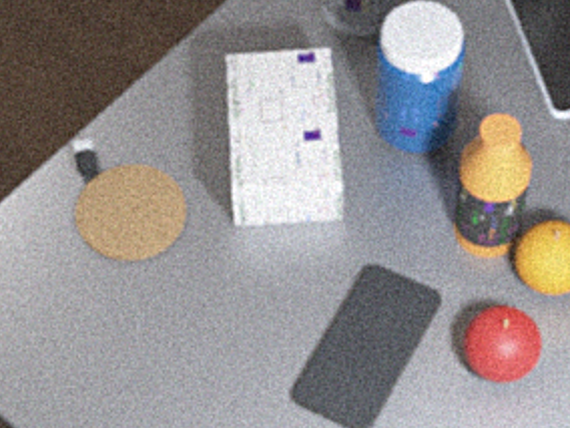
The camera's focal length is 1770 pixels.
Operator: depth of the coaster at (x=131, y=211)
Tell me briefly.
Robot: Roughly 1.51 metres.
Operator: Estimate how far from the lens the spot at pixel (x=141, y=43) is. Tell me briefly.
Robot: Somewhere near 2.63 metres.
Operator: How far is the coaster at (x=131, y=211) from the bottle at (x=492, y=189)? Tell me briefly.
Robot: Around 0.31 metres.
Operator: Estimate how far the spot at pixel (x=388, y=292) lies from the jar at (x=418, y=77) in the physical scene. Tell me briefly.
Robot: Around 0.18 metres, point to point.
